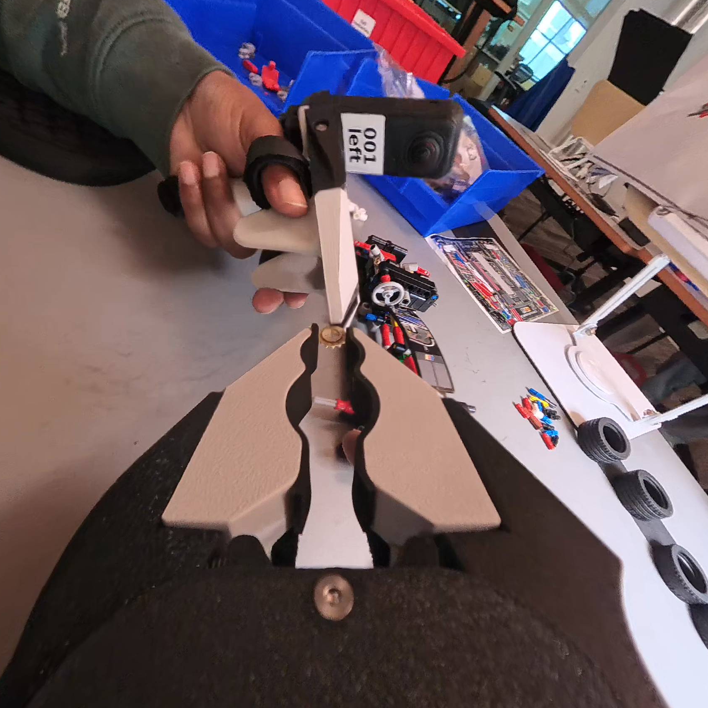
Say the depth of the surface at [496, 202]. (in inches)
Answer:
around 22.1 inches
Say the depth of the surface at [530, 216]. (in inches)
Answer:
around 143.4 inches
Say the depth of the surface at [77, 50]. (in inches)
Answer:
around 7.8 inches
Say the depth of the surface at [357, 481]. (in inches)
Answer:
around 2.9 inches
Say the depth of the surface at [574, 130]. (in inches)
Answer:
around 72.4 inches
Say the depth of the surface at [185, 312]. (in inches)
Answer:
around 8.4 inches
